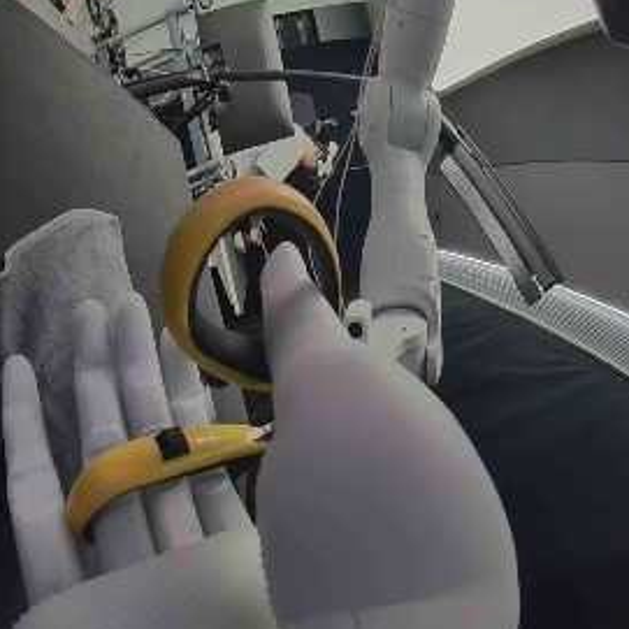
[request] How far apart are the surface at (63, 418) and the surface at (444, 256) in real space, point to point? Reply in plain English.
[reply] The surface at (63, 418) and the surface at (444, 256) are 2.70 m apart.
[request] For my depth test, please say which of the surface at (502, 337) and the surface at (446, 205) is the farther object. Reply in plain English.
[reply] Between the surface at (502, 337) and the surface at (446, 205), the object deeper in the scene is the surface at (446, 205).
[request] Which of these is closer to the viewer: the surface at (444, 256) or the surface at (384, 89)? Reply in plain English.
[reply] The surface at (444, 256) and the surface at (384, 89) differ in depth, and the closer of them is the surface at (384, 89).
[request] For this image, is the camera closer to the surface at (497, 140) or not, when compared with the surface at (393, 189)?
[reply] No
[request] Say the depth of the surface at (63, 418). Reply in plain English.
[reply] The estimated depth of the surface at (63, 418) from the camera is 0.13 m.
